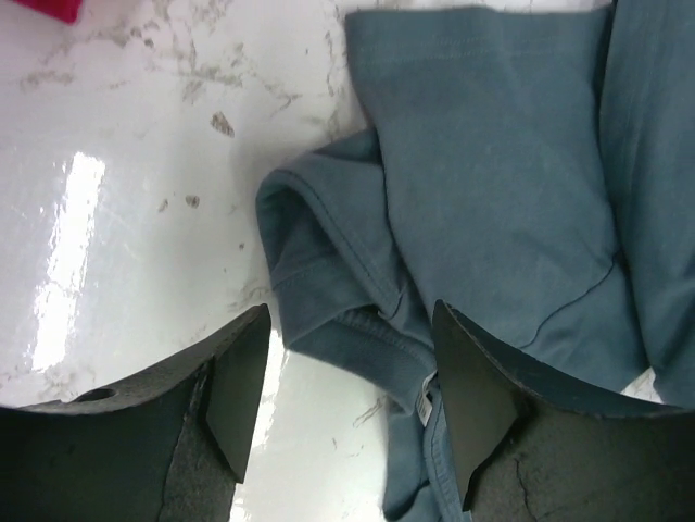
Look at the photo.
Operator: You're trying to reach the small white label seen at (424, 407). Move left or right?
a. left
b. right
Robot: b. right
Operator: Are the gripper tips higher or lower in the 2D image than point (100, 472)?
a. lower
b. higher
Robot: b. higher
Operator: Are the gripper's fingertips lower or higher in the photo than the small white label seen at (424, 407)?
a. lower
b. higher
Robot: b. higher
